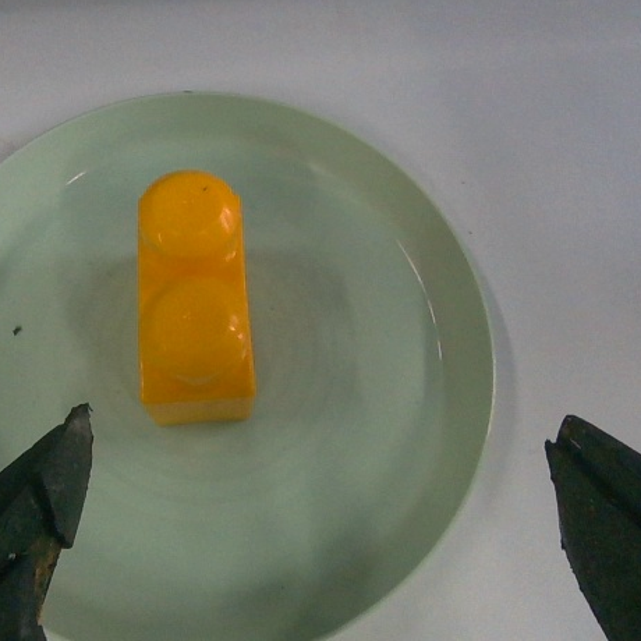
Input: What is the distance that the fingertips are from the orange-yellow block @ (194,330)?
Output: The distance separating the orange-yellow block @ (194,330) from the fingertips is 5.0 centimeters.
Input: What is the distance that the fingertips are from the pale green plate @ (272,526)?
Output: The distance separating the pale green plate @ (272,526) from the fingertips is 8.7 centimeters.
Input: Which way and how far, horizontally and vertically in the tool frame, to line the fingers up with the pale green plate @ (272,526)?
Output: In the tool frame, pointing the fingers straight at the pale green plate @ (272,526) calls for a shift of 0.7 centimeters to the left and 7.5 centimeters down.
